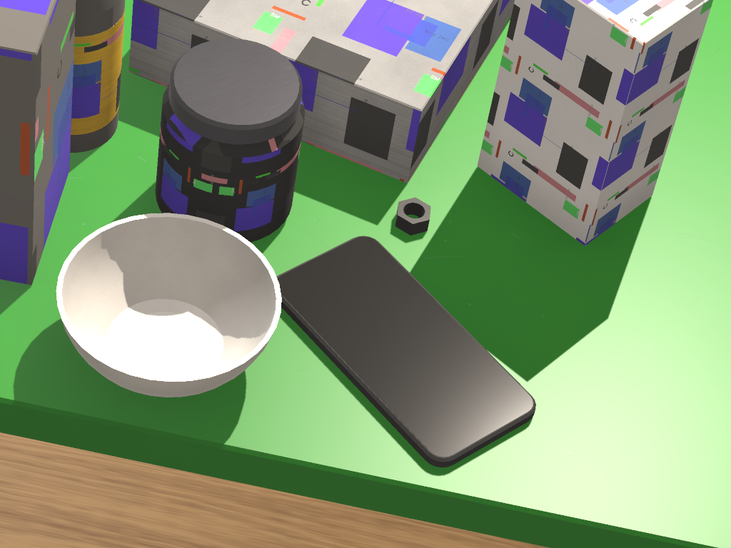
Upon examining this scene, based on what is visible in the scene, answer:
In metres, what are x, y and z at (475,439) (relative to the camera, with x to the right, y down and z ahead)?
(0.059, 0.090, 1.220)

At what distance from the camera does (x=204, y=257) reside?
4.139 feet

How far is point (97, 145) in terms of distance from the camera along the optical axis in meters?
1.343

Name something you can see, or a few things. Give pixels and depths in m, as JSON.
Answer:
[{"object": "phone", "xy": [404, 351], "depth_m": 1.256}, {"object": "nut", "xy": [415, 210], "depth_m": 1.336}]

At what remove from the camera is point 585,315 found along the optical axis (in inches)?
51.29

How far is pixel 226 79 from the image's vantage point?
125.6 centimetres

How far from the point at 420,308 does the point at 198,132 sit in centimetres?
16.2

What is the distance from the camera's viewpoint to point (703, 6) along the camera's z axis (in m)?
1.253

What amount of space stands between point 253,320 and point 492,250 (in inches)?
6.56

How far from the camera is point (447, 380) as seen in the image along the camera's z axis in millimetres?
1246

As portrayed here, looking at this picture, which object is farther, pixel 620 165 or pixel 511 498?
pixel 620 165

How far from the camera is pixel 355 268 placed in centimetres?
129.4

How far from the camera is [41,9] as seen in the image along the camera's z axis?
1.158 metres

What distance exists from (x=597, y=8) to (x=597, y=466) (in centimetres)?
25.1

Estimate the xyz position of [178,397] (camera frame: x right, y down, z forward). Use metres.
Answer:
(-0.102, 0.067, 1.225)

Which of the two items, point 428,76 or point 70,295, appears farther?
point 428,76

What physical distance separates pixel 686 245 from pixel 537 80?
143 mm
